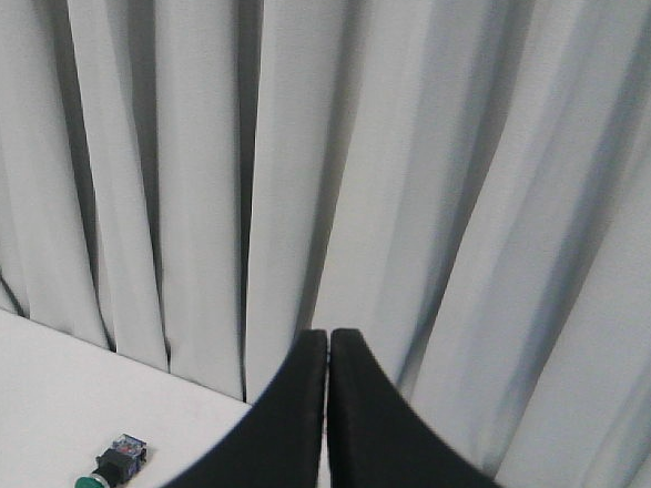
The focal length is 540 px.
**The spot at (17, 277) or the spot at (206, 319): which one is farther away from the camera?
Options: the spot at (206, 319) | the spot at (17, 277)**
the spot at (17, 277)

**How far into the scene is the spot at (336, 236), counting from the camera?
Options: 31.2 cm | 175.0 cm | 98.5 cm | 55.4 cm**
55.4 cm

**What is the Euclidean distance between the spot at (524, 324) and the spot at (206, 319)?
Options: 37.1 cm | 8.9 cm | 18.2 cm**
37.1 cm

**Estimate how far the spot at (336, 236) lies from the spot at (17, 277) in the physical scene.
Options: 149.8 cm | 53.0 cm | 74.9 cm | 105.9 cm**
53.0 cm

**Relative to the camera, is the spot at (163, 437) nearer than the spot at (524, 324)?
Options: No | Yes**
No

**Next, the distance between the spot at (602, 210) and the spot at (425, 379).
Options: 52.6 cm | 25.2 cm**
25.2 cm

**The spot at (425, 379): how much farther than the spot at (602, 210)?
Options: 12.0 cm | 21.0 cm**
12.0 cm

